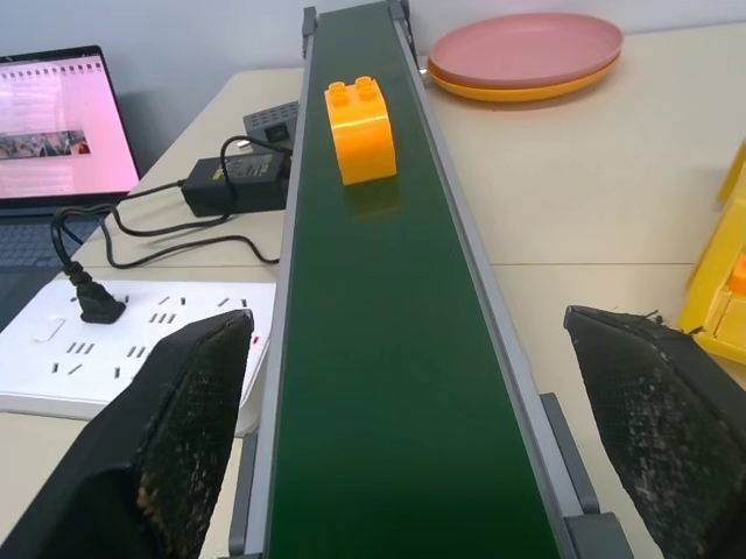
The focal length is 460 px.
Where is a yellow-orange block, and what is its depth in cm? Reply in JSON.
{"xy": [358, 113], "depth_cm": 25.7}
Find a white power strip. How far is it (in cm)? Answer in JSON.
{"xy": [65, 366], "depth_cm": 26.3}
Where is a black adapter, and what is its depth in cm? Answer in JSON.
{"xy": [260, 175], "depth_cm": 38.3}
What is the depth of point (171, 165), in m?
0.497
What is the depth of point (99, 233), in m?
0.410
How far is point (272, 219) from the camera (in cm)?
38.7
